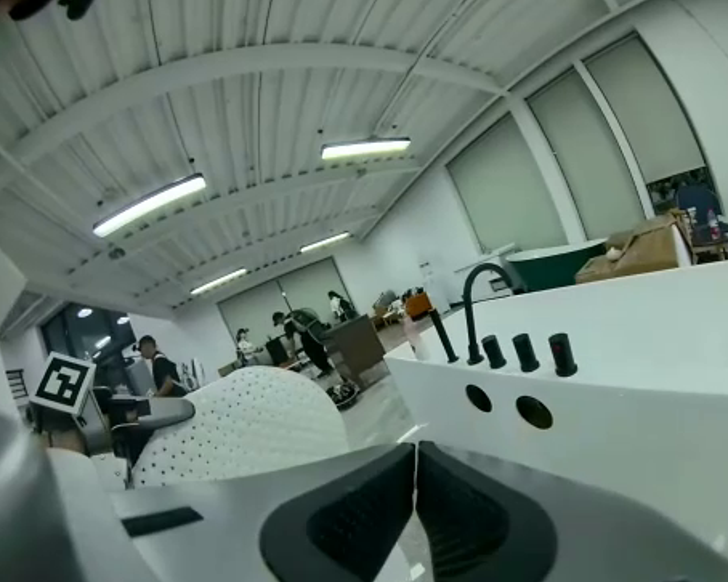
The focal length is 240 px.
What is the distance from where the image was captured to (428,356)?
0.898m

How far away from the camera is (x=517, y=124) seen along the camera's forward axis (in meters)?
2.624

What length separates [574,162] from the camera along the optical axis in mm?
2143

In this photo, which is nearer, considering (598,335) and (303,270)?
(598,335)

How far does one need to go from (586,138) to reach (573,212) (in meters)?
0.939

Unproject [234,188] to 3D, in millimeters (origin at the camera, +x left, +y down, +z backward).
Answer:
(1710, -1347, -3070)

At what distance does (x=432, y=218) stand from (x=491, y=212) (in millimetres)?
1387

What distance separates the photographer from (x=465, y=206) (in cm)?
396.1

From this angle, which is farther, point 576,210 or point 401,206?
point 401,206

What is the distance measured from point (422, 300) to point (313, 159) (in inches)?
144.70

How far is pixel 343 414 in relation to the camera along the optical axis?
2.192 meters

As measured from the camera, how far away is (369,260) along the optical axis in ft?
24.046

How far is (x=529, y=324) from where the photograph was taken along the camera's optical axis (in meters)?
0.713

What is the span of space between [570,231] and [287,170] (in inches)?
150.04

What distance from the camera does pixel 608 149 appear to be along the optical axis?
1.725 m

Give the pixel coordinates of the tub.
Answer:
[664,369]

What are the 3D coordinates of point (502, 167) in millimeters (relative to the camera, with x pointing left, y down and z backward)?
(-1944, -1914, -3076)

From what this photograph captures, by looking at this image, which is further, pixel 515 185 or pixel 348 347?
pixel 515 185
